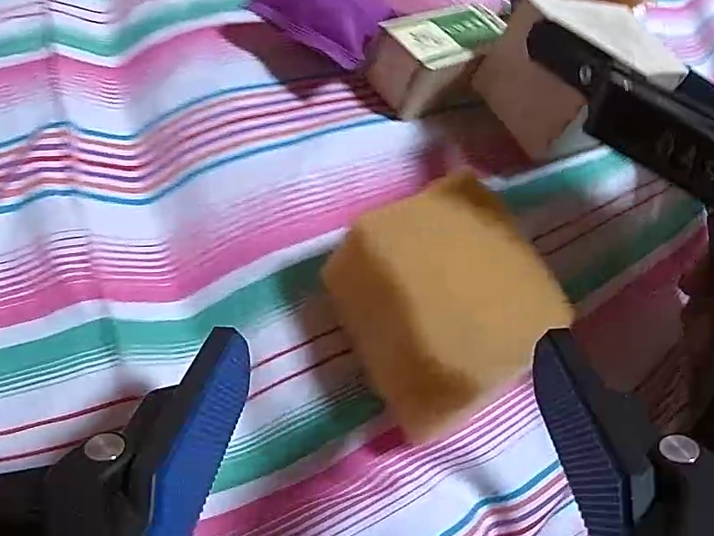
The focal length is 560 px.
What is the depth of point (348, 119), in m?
0.226
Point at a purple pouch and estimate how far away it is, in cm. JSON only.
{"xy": [323, 14], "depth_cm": 21.5}
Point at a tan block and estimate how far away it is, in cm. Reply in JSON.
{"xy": [445, 300], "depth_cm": 14.7}
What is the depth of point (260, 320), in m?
0.167
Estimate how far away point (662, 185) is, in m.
0.278
